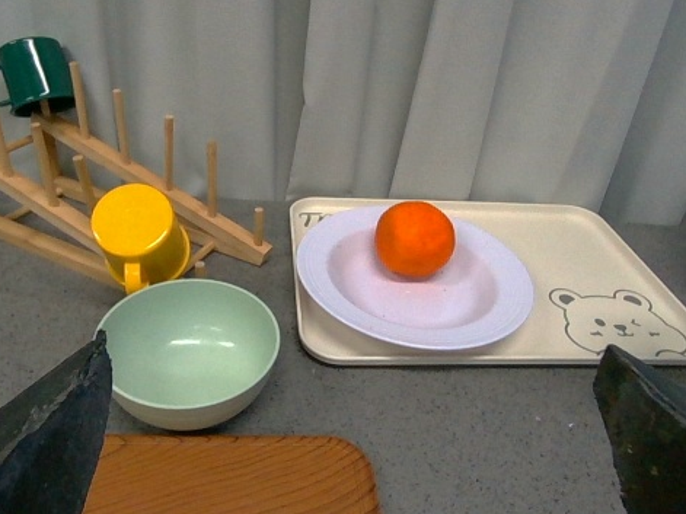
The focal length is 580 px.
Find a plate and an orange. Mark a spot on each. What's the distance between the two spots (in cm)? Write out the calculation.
Plate: pixel (475, 302), depth ≈ 58.0 cm
Orange: pixel (414, 239), depth ≈ 56.0 cm
Gap in the image plane ≈ 9.0 cm
Depth gap = 58.0 − 56.0 = 2.0 cm
Distance = √(gap in the image plane² + depth gap²) = √(9.0² + 2.0²) = 9.2 cm
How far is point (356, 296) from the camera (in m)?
0.579
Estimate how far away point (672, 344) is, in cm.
55.1
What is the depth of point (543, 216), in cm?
74.0
